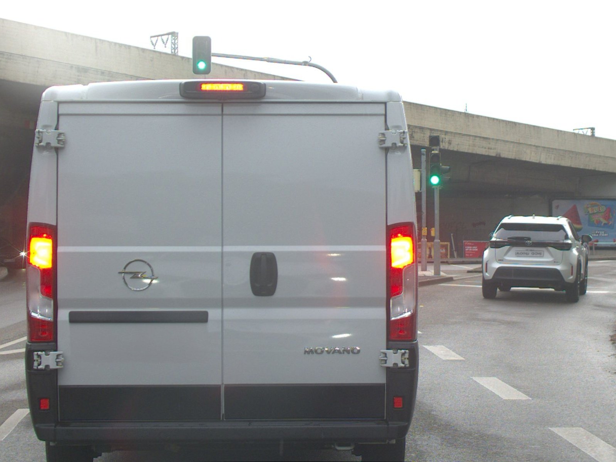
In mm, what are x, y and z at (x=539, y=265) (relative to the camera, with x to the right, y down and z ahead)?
(4128, 614, 23562)

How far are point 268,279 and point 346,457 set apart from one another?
986 mm

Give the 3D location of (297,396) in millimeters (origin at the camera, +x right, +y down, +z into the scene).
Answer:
(-54, 828, 6648)

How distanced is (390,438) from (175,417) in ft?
3.55

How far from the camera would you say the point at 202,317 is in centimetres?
670

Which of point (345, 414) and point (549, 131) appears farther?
point (549, 131)

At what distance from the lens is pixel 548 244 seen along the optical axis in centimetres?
2356

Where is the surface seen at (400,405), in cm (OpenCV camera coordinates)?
(46, 87, 659)

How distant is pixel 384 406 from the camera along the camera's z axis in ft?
21.7

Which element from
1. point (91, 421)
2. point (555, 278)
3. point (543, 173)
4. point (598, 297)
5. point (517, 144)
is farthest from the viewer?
point (543, 173)

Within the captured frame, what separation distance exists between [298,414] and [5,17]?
1299 inches

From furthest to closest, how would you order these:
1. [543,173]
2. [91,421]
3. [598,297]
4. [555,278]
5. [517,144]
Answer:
1. [543,173]
2. [517,144]
3. [598,297]
4. [555,278]
5. [91,421]

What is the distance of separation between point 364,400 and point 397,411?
0.30 m

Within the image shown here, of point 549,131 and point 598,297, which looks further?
point 549,131

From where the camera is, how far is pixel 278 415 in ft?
22.0

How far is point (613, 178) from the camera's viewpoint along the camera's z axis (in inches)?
2832

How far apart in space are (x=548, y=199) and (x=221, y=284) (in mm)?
66797

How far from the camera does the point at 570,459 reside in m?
8.52

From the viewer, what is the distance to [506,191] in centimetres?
7223

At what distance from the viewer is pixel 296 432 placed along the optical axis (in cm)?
660

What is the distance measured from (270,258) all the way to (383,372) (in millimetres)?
811

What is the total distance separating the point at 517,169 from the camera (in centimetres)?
6600

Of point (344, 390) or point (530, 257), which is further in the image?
point (530, 257)
